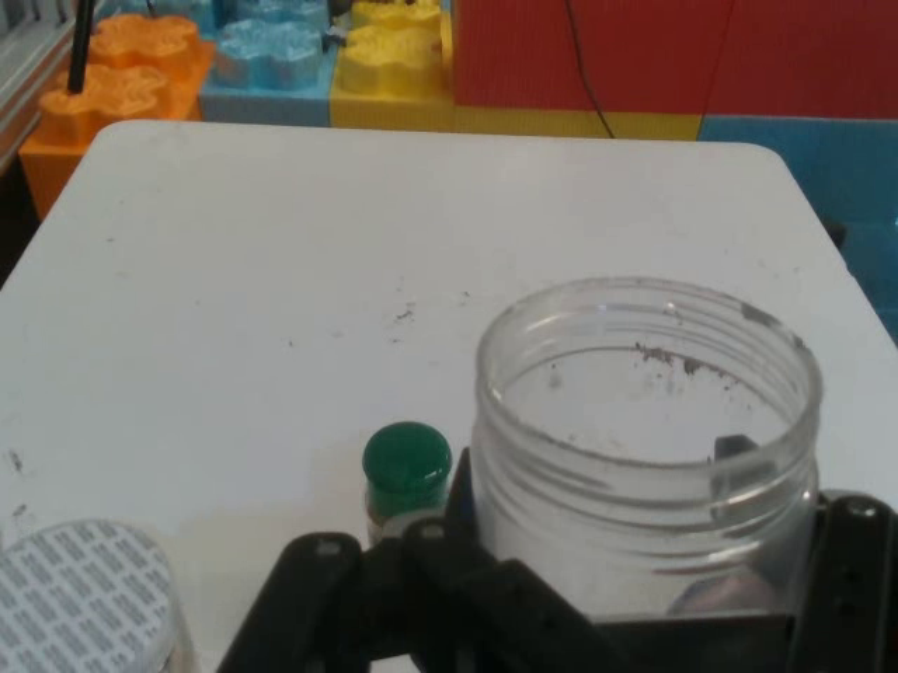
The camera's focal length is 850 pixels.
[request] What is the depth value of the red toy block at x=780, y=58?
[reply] 95.3 centimeters
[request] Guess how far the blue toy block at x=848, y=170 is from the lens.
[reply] 103.9 centimeters
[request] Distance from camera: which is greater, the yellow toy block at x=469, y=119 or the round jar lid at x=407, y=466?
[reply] the yellow toy block
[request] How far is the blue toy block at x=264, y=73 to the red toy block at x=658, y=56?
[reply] 43.6 centimeters
